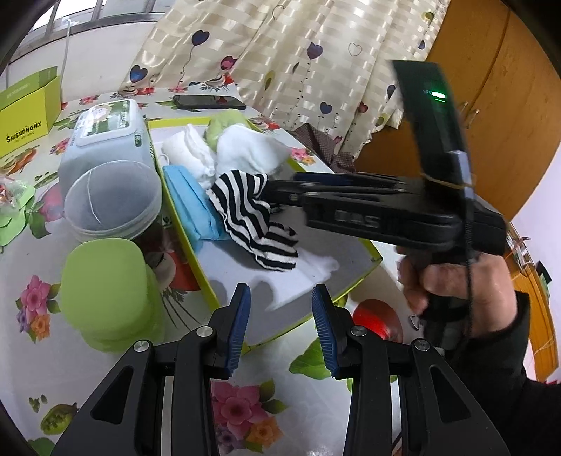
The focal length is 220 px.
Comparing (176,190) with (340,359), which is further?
(176,190)

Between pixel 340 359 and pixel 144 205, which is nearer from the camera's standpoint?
pixel 340 359

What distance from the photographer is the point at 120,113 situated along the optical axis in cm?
15.0

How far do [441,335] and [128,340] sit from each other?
20.7cm

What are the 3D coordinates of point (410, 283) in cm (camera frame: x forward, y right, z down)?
(12.8, 9.2, 3.4)

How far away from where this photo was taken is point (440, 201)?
3.46 inches

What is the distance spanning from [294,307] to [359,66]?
0.781 meters

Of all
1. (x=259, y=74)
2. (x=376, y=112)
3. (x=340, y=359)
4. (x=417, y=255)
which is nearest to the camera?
(x=340, y=359)

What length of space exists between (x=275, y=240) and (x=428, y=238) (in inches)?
4.12

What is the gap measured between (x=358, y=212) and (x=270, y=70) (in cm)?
63.0

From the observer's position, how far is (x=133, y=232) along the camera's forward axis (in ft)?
0.323

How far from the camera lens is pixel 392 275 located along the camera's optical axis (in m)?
0.234

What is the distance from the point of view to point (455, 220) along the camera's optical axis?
2.97 inches

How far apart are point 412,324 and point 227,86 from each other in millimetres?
640

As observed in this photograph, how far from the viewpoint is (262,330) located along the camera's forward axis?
144 millimetres

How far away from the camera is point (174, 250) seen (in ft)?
0.525

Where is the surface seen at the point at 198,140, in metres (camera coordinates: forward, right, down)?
(0.211, -0.089, -0.105)

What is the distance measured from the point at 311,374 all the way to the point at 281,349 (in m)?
0.031

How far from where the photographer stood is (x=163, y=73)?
1.183 feet

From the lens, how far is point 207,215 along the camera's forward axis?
0.150 m

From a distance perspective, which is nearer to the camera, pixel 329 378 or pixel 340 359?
pixel 340 359

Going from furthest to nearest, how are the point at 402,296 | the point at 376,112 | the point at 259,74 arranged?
the point at 376,112 → the point at 259,74 → the point at 402,296

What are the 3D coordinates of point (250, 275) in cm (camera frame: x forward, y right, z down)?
(16.7, -2.3, 3.1)
